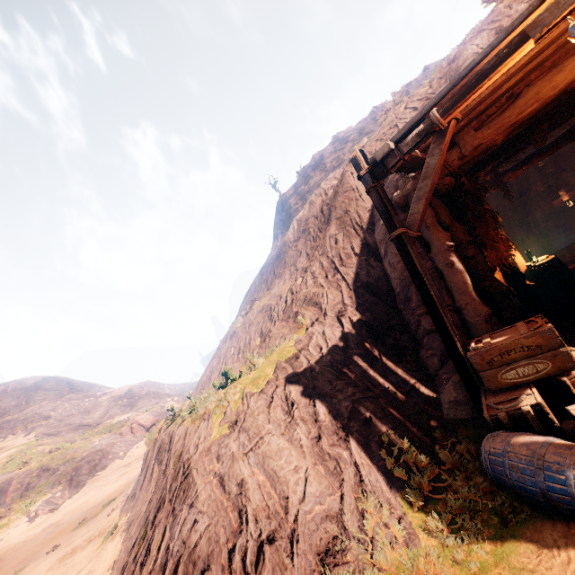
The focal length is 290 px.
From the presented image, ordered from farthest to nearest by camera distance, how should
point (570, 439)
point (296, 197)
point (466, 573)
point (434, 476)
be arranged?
point (296, 197), point (434, 476), point (570, 439), point (466, 573)

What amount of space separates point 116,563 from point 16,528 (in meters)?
22.5

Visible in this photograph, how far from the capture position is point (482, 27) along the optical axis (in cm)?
777

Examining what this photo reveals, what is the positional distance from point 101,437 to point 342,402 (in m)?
41.7

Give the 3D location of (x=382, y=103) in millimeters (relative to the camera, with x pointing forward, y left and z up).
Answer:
(35812, -11807, 22886)

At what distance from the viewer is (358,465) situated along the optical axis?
424cm

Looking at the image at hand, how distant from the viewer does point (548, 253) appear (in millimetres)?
17094

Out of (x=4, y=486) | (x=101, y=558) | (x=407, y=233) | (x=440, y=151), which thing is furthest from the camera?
(x=4, y=486)

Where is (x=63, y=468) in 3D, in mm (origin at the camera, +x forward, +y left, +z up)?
(27734, 21624, -17464)

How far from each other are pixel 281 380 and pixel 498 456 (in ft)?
11.8

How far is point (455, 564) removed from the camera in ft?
9.86

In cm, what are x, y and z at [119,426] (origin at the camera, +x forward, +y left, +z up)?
(4056, 2377, -1958)

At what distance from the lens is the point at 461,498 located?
3.47 m

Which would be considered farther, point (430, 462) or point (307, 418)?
point (307, 418)

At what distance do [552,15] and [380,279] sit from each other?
538 cm

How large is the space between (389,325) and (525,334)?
119 inches

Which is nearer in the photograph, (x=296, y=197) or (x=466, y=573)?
(x=466, y=573)

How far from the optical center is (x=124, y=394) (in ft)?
189

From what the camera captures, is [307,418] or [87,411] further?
[87,411]

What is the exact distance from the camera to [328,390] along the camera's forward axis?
5.45 meters

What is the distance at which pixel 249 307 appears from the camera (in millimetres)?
13008

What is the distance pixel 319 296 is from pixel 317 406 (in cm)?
370

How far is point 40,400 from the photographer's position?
54.9m
